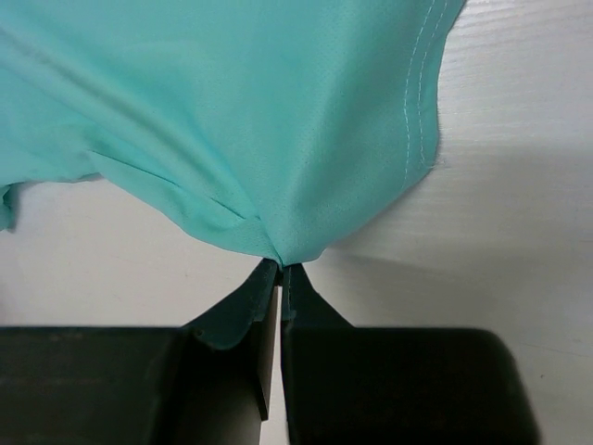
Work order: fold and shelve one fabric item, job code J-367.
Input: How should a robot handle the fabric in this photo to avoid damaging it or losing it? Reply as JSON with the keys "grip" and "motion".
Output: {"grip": "hold it firmly enough that it doesn't slip", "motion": "lift slowly and avoid yanking"}
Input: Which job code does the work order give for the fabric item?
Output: The work order gives the job code J-367.
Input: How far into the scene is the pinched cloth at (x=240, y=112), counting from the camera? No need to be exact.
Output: 7 inches.
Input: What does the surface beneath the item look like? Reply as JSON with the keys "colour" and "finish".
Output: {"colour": "whitish or pale grey", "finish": "mostly plain, with faint streaks"}
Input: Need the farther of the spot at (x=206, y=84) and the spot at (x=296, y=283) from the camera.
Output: The spot at (x=206, y=84).
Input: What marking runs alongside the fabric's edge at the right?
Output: Lines of pale stitching run alongside that edge.
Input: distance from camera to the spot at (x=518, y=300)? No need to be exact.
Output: 6 inches.
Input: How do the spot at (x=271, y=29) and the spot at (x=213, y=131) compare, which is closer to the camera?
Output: The spot at (x=271, y=29).
